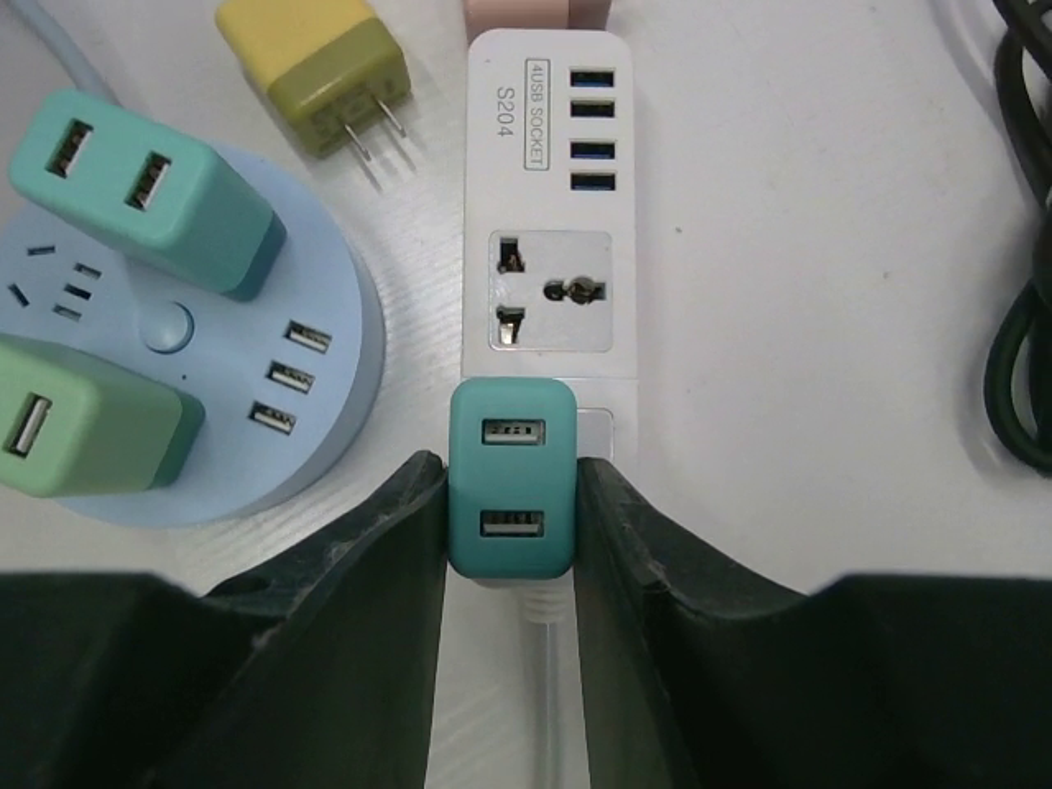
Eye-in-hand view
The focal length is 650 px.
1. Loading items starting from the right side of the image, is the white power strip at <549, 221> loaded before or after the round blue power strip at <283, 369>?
before
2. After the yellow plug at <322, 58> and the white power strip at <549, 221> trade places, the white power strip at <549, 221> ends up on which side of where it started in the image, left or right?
left
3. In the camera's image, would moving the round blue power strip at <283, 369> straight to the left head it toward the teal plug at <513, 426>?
no
